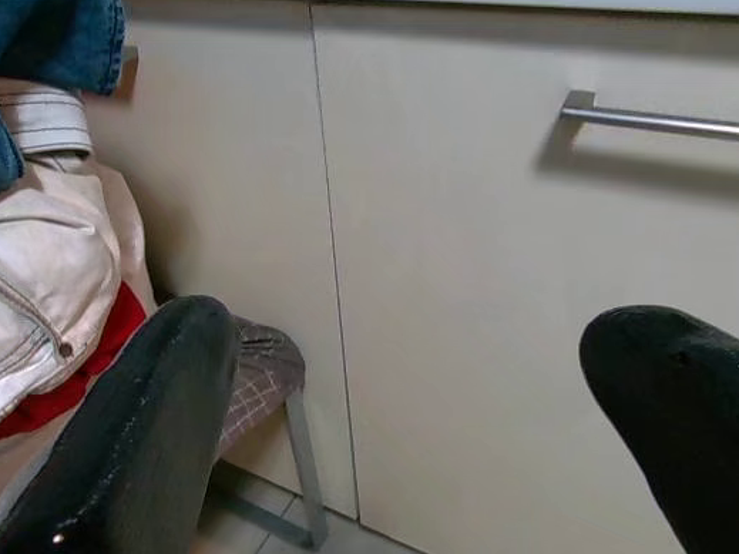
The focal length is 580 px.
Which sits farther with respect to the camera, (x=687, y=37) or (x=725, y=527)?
(x=687, y=37)

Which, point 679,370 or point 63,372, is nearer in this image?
point 679,370

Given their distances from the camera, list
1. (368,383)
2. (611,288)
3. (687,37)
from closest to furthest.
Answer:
(687,37) → (611,288) → (368,383)

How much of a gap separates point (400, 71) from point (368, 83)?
28 millimetres

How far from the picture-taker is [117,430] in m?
0.063

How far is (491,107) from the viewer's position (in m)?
0.367

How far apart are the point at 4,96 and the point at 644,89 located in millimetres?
349

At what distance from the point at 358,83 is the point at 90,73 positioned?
6.70 inches

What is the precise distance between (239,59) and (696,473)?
17.50 inches

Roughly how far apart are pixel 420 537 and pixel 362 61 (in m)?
0.563

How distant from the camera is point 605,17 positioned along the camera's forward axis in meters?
0.307

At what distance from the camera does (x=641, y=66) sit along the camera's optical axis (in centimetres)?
31.1

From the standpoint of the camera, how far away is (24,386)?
0.310 metres

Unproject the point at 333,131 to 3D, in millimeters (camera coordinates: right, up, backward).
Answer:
(-27, 110, -439)

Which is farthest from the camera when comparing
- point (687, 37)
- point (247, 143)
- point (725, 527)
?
point (247, 143)

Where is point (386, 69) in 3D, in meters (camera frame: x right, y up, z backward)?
(0.011, 0.140, -0.391)

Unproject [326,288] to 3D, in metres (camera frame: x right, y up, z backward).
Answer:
(-0.040, -0.011, -0.532)

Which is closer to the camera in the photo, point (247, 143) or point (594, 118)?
point (594, 118)

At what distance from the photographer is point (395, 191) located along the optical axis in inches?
17.33

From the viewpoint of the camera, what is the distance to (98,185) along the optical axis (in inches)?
14.46

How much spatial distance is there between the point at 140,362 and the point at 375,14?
35.4 cm

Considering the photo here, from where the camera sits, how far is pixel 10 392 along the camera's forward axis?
305mm

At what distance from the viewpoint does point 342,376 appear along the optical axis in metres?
0.589
